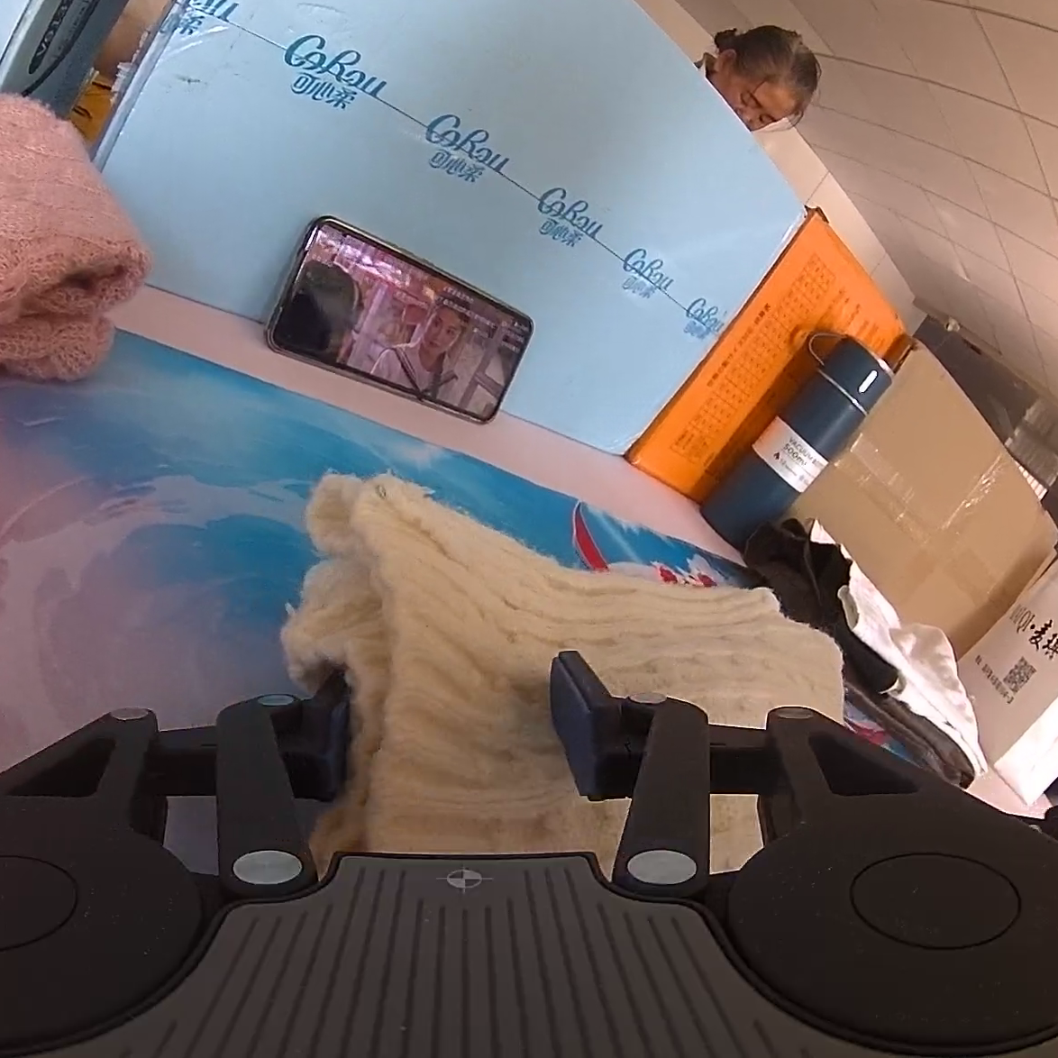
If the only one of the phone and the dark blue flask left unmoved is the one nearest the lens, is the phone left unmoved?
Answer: Yes.
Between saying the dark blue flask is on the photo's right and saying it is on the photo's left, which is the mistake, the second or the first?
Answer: The second.
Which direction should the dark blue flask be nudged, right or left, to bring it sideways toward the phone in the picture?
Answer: Left.
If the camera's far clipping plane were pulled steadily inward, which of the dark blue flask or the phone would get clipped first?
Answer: The dark blue flask.
